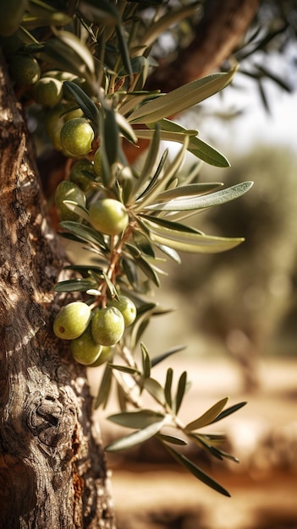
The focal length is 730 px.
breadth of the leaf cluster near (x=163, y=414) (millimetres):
65
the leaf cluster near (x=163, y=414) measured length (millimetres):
105
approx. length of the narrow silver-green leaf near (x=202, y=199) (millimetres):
60
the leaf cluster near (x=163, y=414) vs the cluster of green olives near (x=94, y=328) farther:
leaf cluster
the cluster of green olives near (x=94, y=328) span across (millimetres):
45
